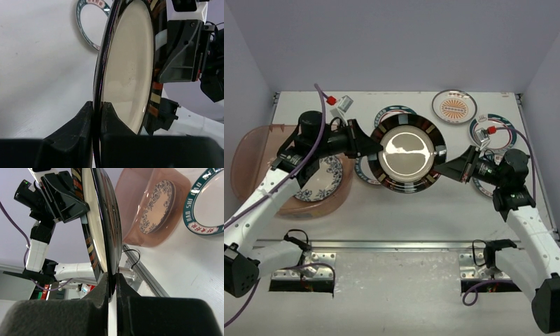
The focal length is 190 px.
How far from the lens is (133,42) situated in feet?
0.708

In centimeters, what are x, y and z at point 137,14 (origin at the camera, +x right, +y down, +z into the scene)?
(2.7, -7.2, 20.1)

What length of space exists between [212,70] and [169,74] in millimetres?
149

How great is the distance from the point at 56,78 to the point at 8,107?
133mm

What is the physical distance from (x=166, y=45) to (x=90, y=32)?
1.166ft

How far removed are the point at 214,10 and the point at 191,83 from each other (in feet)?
0.983

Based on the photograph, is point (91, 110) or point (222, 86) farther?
point (222, 86)

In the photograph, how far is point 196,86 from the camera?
0.804 m

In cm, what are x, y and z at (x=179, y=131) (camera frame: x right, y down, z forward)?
(18.6, 13.0, 52.9)

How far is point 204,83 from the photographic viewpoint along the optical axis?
1.325 feet

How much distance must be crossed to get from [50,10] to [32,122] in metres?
0.294

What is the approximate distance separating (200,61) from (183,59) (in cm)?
3.0

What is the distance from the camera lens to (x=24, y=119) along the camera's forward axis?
0.392 meters

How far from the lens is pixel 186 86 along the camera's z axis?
0.825 metres

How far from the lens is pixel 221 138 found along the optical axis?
48.9 centimetres

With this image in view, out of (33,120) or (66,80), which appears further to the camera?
(66,80)

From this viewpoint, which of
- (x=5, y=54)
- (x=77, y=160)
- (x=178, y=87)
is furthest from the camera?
(x=178, y=87)

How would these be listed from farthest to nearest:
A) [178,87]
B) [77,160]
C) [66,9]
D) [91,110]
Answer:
1. [178,87]
2. [66,9]
3. [91,110]
4. [77,160]

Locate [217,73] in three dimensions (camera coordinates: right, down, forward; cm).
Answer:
(20.8, -2.0, 38.1)

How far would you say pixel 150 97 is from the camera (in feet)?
0.916

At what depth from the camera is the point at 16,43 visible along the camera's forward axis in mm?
413

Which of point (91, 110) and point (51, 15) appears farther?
point (51, 15)

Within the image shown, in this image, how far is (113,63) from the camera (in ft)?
0.619
